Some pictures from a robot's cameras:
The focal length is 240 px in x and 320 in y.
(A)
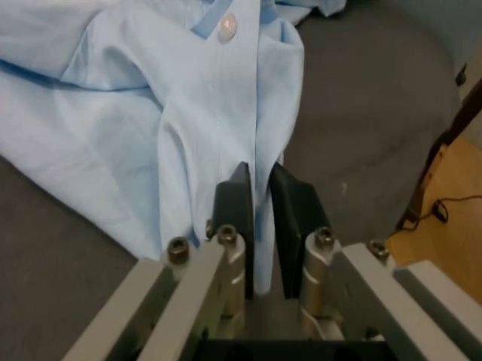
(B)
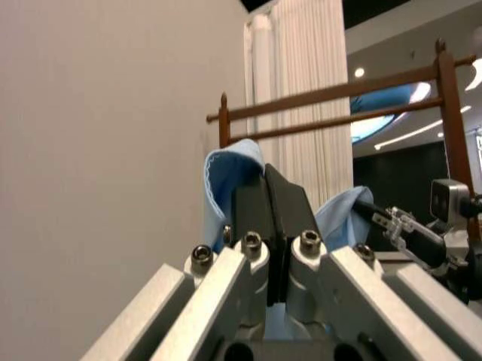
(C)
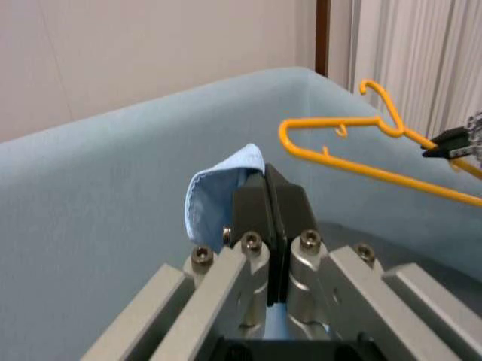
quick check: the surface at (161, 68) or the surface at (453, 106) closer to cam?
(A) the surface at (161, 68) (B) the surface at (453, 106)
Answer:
(A) the surface at (161, 68)
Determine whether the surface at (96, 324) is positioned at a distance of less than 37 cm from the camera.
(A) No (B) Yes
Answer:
(A) No
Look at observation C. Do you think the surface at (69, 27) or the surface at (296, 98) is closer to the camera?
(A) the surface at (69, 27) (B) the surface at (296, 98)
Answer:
(A) the surface at (69, 27)
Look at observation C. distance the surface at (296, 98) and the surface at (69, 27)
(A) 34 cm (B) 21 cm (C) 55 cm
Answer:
(C) 55 cm
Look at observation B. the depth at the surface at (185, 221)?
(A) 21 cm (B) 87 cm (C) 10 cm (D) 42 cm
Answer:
(B) 87 cm
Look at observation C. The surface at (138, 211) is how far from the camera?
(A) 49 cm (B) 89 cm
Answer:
(A) 49 cm
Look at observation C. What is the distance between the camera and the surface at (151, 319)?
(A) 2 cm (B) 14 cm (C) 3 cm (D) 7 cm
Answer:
(D) 7 cm
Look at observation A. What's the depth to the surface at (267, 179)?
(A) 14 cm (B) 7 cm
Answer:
(A) 14 cm
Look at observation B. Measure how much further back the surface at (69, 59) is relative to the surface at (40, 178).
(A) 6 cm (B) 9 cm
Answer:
(B) 9 cm
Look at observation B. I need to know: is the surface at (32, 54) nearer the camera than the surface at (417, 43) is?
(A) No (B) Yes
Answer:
(B) Yes
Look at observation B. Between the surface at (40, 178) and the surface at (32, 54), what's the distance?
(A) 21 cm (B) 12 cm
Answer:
(A) 21 cm
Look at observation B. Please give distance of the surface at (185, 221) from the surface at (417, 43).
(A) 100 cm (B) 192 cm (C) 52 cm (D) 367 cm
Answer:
(D) 367 cm
